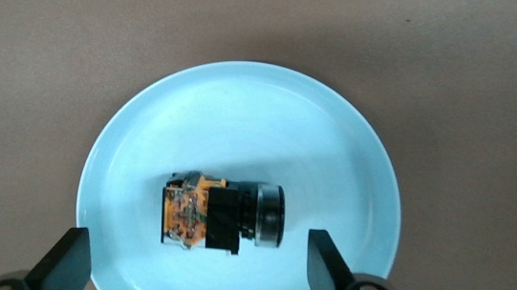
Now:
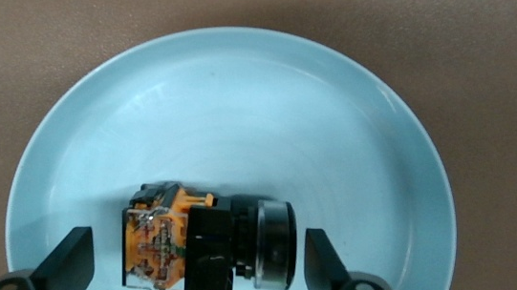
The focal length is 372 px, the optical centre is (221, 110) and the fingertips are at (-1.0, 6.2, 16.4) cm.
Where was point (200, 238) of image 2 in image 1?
[216, 209]
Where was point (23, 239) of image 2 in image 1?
[88, 213]
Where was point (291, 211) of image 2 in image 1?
[282, 192]
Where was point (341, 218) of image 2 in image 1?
[319, 199]
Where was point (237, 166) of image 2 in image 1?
[243, 159]
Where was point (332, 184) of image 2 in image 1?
[312, 173]
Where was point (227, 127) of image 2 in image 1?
[236, 131]
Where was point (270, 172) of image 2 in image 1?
[267, 163]
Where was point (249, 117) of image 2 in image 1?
[252, 124]
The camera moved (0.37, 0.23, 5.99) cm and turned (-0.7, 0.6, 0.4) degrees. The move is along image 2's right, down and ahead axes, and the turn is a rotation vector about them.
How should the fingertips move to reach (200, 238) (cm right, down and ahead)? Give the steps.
Same point in image 1: (216, 209)
Lens distortion: small
Corrected for the turn = (216, 209) rotated by (0.7, -0.6, -0.4) degrees = (213, 204)
Parallax in y = 204 - 238 = -34 px
Pixels from centre = 204 - 110 = 94 px
Depth = (focal length * move down - pixels from centre * move ahead) / parallax = (372 * 0.23 - 94 * 5.99) / (-34) = (85.56 - 563.06) / (-34) = -477.5 / (-34) = 14.0 cm
Right of the camera = (x - centre x) * depth / focal length = (200 - 221) * 14.0 / 372 = -0.8 cm
Down from the camera = (y - centre y) * depth / focal length = (238 - 110) * 14.0 / 372 = 4.8 cm
From the fingertips = (right, down, depth) - fingertips = (-0.8, 4.8, 14.0) - (-1.0, 6.2, 16.4) = (0.2, -1.4, -2.4) cm
Would the fingertips close on that exact spot? maybe
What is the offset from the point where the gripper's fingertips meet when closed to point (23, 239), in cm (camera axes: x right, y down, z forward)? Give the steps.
Same point in image 1: (88, 213)
Lens distortion: small
Corrected for the turn = (88, 213) rotated by (0.7, -0.6, -0.4) degrees = (85, 209)
Parallax in x = 85 - 23 = 62 px
Pixels from centre = 85 - 221 = -136 px
Depth = (focal length * move right - pixels from centre * move ahead) / parallax = (372 * 0.37 - (-136) * 5.99) / 62 = (137.64 - (-814.64)) / 62 = 952.28 / 62 = 15.4 cm
Right of the camera ≈ -8.3 cm
Down from the camera ≈ 5.5 cm
From the fingertips = (right, down, depth) - fingertips = (-8.3, 5.5, 15.4) - (-1.0, 6.2, 16.4) = (-7.3, -0.7, -1.0) cm
Would the fingertips close on that exact spot? no
